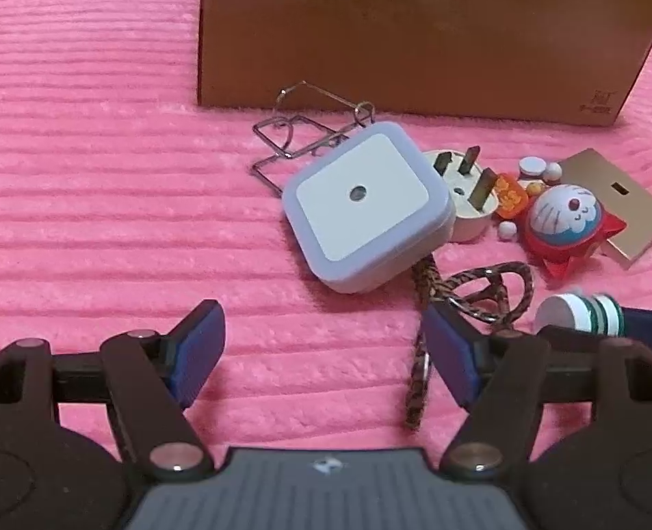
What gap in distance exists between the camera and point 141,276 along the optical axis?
0.21 meters

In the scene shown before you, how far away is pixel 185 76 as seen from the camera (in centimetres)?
31.4

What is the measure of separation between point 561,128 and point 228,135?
0.25 meters

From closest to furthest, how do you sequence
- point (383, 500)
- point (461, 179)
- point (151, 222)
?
point (383, 500) → point (151, 222) → point (461, 179)

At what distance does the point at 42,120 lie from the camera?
0.26 meters

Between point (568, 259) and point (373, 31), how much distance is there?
0.17 meters

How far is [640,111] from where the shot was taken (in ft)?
1.39

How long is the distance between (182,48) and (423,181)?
0.23 m

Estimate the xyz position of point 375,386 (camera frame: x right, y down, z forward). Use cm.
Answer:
(1.9, 4.8, 19.5)

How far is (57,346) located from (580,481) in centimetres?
18.1

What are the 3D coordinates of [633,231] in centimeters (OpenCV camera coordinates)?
(19.4, -1.5, 28.0)

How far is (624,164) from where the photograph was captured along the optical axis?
0.34m

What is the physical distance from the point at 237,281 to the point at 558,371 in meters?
0.15

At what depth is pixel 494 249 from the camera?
256 millimetres

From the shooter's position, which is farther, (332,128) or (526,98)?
(526,98)

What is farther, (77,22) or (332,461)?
(77,22)

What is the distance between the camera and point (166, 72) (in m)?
0.32

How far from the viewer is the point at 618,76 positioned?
33.1 centimetres

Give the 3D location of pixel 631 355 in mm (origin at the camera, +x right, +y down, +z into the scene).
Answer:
(59, 20, 86)

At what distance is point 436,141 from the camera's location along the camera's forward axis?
0.31 metres

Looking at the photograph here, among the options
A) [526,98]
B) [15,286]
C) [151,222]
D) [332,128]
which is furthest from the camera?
[526,98]

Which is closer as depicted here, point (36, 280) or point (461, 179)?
point (36, 280)

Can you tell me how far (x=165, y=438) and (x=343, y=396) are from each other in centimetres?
12.7
